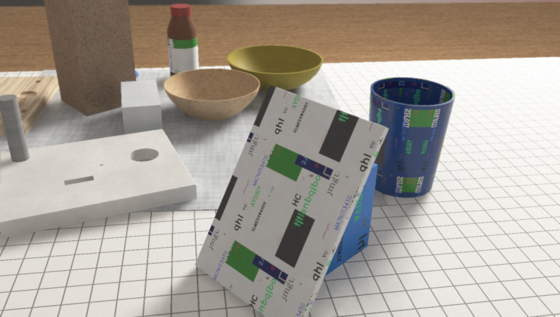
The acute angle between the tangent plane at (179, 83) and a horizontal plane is 60°.
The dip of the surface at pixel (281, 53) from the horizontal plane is 61°.
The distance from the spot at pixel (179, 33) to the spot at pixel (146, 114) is 0.199 m.
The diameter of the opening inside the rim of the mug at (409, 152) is 0.078 m.
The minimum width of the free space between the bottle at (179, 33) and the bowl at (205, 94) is 0.057 m.
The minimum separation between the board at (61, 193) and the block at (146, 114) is 0.021 m.
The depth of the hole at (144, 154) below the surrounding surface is 0.014 m.
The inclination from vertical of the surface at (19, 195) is 90°.
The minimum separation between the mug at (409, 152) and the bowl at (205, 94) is 0.185 m.
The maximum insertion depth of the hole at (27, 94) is 0.004 m.
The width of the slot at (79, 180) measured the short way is 0.010 m.
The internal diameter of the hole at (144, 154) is 0.032 m.
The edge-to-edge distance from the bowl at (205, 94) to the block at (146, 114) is 0.009 m.
